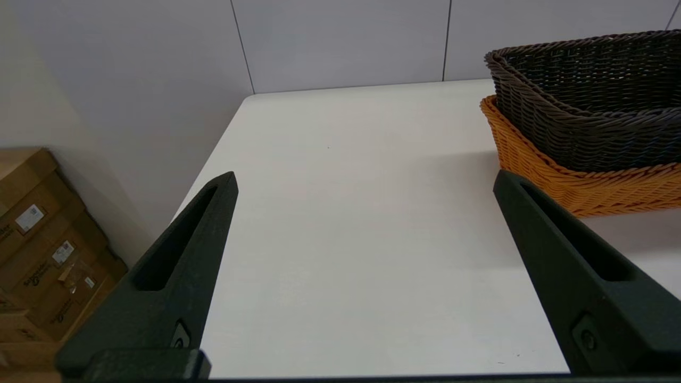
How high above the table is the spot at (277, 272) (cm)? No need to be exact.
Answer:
0 cm
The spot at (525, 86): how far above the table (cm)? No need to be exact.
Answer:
14 cm
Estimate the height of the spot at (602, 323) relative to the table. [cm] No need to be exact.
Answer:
22 cm
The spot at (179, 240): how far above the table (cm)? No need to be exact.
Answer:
22 cm
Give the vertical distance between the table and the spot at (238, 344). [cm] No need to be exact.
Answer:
0 cm
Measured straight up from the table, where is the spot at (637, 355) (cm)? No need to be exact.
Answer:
22 cm
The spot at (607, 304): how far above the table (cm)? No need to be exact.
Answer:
23 cm
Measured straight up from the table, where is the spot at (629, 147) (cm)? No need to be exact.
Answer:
10 cm
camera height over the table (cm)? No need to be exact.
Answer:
29 cm
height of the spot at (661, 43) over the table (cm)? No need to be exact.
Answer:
13 cm
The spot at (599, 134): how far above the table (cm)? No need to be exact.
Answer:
12 cm
